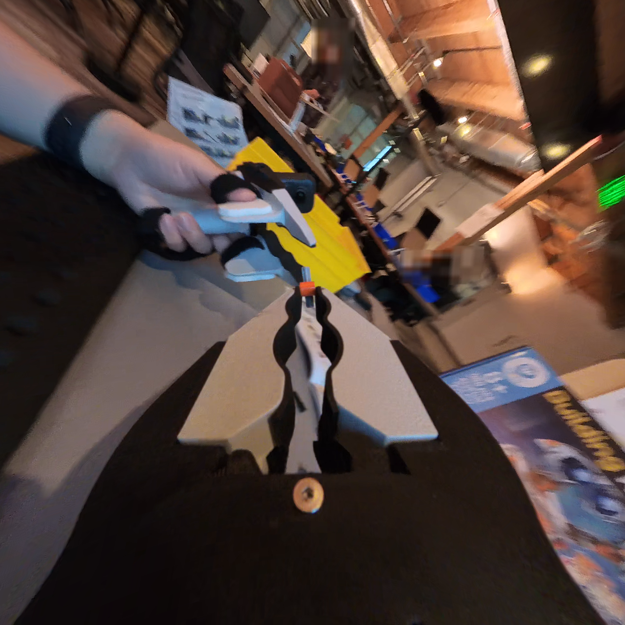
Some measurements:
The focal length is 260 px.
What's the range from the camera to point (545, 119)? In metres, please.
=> Approximately 2.57 metres
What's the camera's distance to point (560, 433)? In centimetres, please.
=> Approximately 31 centimetres
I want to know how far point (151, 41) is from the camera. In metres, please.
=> Approximately 3.62 metres
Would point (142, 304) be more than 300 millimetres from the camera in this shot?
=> No
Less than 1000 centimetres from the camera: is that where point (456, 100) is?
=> Yes
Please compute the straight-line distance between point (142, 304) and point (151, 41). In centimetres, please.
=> Approximately 545 centimetres
